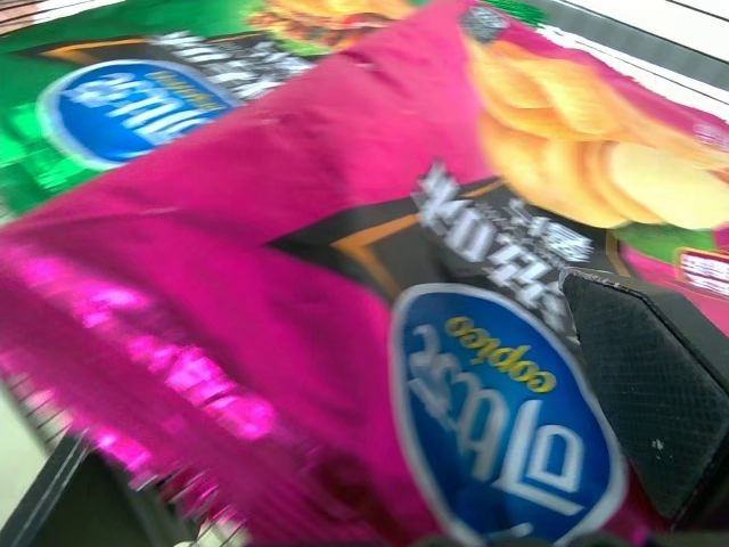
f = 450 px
Operator: Pick the farther one: pixel (666, 398) or pixel (56, 168).
Robot: Pixel (56, 168).
Operator: Say whether pixel (375, 247) sits closer to the lens than pixel (130, 34) does.
Robot: Yes.
Operator: Estimate depth: pixel (230, 95).
Robot: Approximately 14.0 cm.
